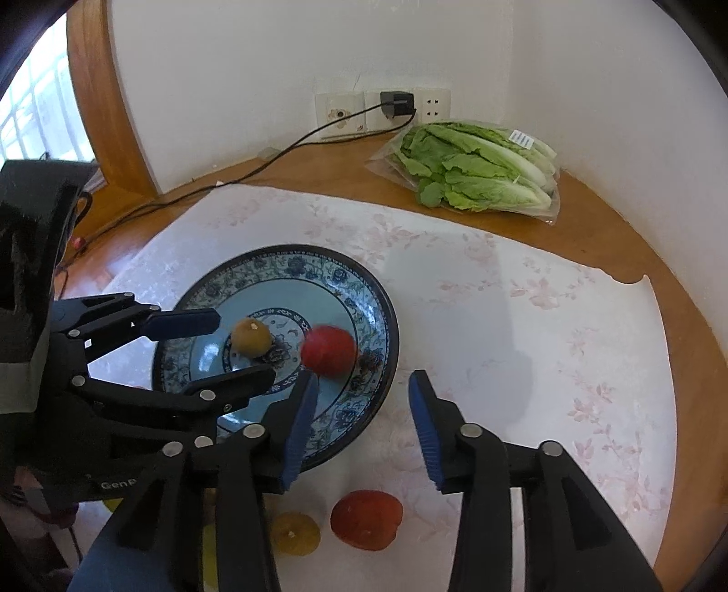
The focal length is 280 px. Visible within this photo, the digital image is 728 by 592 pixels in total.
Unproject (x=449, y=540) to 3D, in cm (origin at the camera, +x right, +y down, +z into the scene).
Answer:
(4.5, 12.3, 10.5)

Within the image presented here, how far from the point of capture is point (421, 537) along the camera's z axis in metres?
0.108

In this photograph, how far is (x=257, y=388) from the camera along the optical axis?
0.136m

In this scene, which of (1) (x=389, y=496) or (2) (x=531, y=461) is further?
(1) (x=389, y=496)

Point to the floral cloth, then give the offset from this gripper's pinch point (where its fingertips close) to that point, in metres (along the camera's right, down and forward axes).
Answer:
(523, 328), offset (0.116, -0.021, 0.053)

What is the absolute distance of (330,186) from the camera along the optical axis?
332 mm

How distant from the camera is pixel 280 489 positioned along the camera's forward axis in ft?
0.211

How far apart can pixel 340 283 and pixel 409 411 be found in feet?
0.341

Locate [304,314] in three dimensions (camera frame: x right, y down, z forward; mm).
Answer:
(-43, 5, 196)

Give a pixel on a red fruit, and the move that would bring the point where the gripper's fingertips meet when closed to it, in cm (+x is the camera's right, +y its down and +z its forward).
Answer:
[366, 526], offset (0.0, 5.9, -3.4)

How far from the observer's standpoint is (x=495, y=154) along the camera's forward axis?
25.3 cm

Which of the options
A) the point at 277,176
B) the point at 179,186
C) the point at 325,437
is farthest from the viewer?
the point at 179,186

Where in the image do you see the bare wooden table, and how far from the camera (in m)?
(319, 182), 0.340 m

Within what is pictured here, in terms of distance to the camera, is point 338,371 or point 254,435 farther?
point 338,371

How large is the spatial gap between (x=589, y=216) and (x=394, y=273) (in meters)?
0.320

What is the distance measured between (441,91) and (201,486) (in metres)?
0.631

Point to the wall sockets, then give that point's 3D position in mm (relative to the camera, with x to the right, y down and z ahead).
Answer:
(373,120), at (16, -351, 440)

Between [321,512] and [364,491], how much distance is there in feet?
0.107

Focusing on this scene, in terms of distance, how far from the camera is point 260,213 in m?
0.297

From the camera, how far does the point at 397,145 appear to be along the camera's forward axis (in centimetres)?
29.1

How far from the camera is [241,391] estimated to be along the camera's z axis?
0.120 meters
